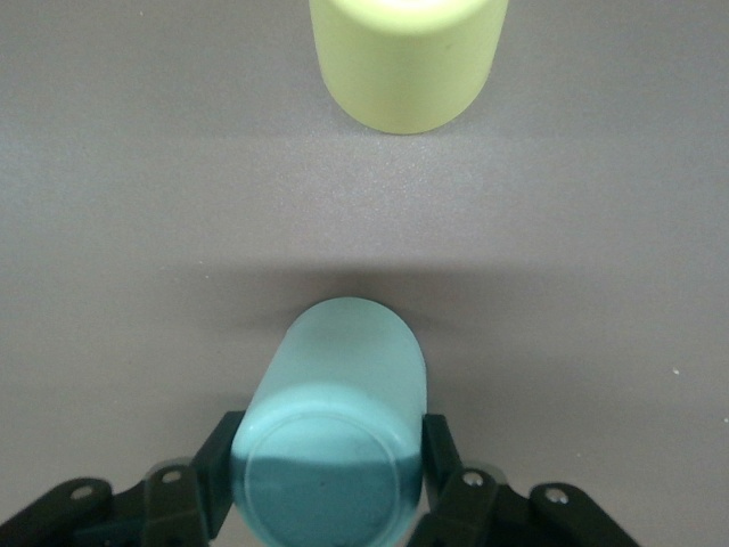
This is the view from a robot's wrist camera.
viewer distance to the yellow cup seen at (410,58) ... 5.0 in
nearer item, the pale green cup seen at (336,433) vs pixel (627,60) ... the pale green cup seen at (336,433)
measured depth of pixel (74,351) ... 8.3 in
sensor-to-pixel (666,499) distance ... 8.0 in
distance from camera to pixel (655,95) ... 7.3 in
pixel (567,76) z-depth ... 7.3 in
